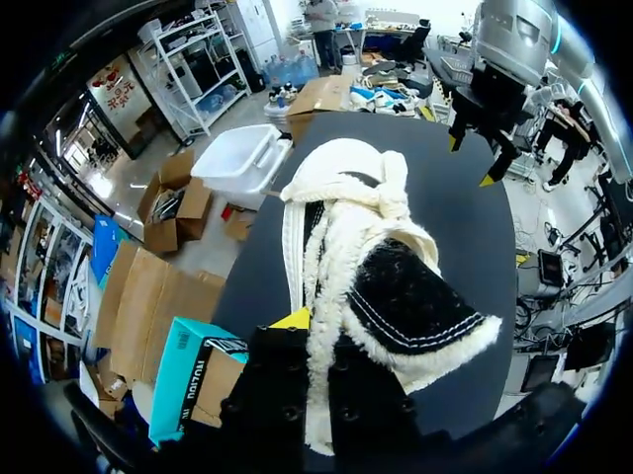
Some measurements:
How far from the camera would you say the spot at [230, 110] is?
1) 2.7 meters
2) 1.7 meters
1

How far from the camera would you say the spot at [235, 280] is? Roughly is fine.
0.5 meters

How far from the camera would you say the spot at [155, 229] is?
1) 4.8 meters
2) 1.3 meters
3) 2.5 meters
2

